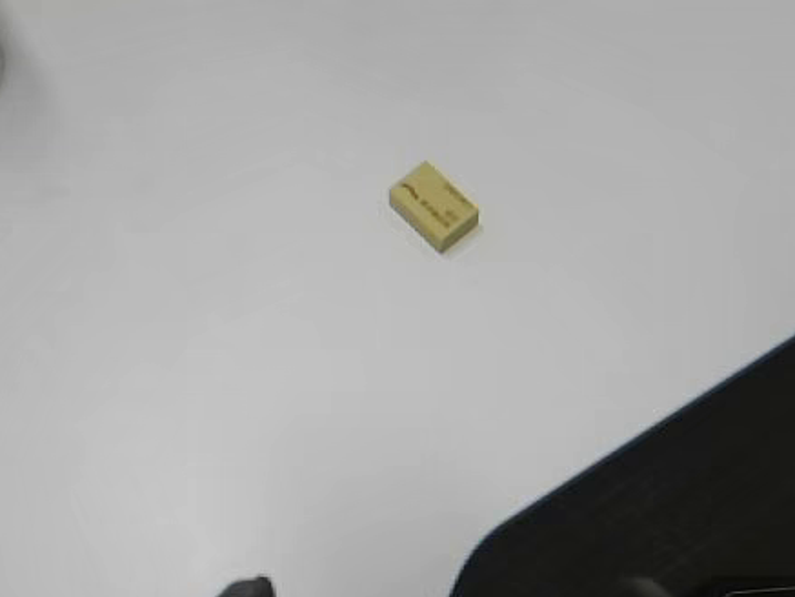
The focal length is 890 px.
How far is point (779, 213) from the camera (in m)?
0.36
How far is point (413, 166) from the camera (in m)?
0.37
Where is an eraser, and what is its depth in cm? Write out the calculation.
Location: (426, 199)
Edges: (405, 179), (463, 234)
Size in pixels = sqrt((463 - 405)^2 + (234 - 179)^2) = 80 px
Actual size ≈ 3.3 cm
Distance from the camera = focal length * actual size / size in pixels = 890 * 3.3 / 80 = 36.7 cm
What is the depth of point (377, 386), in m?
0.33
